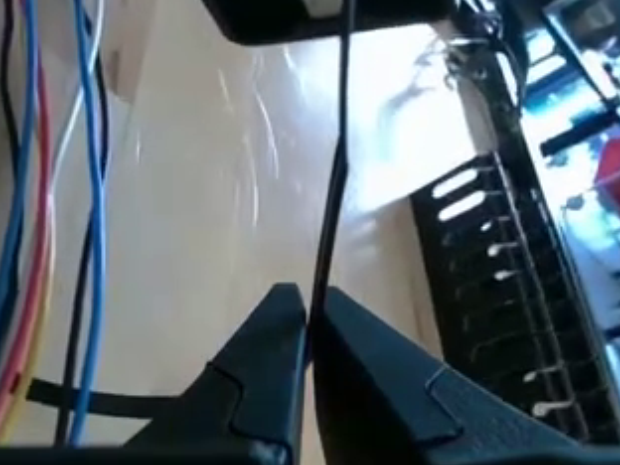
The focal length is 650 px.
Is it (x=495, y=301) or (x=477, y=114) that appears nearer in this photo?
(x=495, y=301)

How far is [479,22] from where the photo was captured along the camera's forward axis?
545 mm

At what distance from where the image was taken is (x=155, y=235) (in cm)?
18.3

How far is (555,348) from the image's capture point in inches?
10.37

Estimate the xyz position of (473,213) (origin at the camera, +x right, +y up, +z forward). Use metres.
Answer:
(0.074, 0.009, 0.304)

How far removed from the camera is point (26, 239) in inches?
5.81

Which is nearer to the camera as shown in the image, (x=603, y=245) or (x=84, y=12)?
(x=84, y=12)

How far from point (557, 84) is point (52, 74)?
10.663 feet

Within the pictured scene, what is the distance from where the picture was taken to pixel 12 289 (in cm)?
14.0

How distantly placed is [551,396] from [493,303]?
44mm

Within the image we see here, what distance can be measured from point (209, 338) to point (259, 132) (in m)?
0.096

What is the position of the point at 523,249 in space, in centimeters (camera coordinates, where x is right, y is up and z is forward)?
(9.0, -0.7, 28.4)

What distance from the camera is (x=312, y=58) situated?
314mm

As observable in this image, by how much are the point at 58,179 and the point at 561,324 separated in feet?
0.743

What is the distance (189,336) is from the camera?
177 millimetres

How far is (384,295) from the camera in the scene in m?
0.273

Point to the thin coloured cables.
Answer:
(42,144)

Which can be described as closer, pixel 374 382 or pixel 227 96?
pixel 374 382
